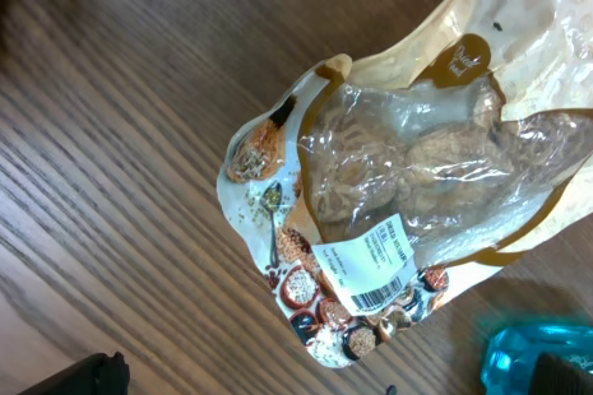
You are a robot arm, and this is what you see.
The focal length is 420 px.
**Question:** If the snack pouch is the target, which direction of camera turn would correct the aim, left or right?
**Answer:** Right

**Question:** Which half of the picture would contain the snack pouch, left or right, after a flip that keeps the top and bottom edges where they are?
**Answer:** Left

